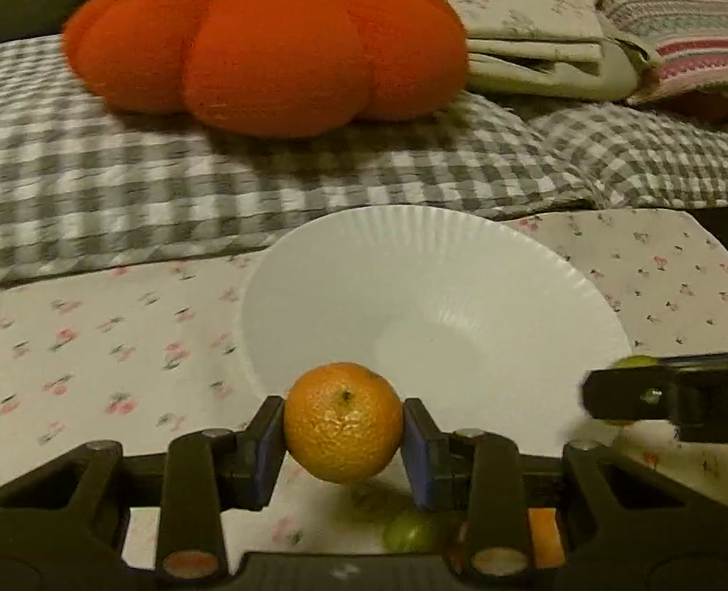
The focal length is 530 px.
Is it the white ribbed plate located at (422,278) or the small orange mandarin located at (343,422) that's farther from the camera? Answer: the white ribbed plate
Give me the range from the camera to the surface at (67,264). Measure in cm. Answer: 30.1 cm
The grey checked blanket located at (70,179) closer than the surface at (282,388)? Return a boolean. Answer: false
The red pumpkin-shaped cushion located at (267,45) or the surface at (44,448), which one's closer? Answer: the surface at (44,448)
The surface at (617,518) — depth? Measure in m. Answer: 0.067 m
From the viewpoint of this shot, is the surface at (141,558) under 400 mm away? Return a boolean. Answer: true
